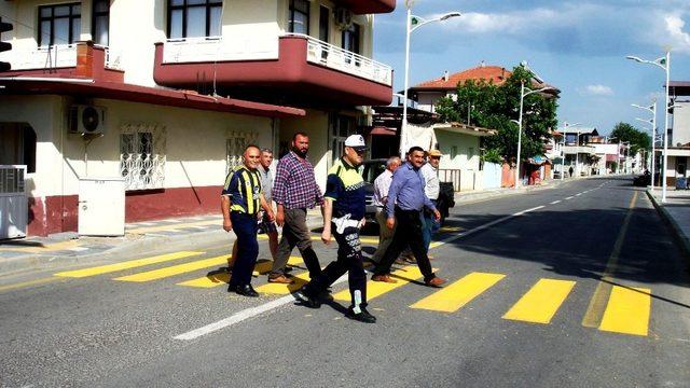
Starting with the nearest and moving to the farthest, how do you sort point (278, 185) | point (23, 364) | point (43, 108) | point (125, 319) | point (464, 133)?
point (23, 364)
point (125, 319)
point (278, 185)
point (43, 108)
point (464, 133)

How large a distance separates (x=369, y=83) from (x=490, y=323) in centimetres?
1881

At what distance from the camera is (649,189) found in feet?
183

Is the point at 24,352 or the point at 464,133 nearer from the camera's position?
the point at 24,352

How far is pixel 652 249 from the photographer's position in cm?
1462

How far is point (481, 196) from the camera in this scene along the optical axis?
37.6 meters

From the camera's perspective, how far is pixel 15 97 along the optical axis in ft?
46.4

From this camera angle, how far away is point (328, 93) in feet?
76.3

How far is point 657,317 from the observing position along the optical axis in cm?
771

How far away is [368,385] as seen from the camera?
16.6ft

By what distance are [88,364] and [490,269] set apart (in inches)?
273

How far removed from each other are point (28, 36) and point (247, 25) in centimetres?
961

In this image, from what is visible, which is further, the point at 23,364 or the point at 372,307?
the point at 372,307

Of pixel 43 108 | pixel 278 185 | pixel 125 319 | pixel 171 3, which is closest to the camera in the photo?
pixel 125 319

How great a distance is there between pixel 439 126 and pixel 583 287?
92.3 feet

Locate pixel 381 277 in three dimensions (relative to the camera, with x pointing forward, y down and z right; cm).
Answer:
(952, 116, 50)

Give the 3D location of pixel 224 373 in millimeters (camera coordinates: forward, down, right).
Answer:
(5254, 1377, -922)

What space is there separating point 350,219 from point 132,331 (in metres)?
2.40

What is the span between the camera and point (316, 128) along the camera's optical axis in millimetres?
26078

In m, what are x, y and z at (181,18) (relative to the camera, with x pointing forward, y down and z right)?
(23.72, -6.07, -5.66)

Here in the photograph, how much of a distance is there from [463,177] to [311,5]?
22.9 metres

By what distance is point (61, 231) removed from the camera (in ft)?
46.3

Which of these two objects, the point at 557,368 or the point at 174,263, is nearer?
the point at 557,368
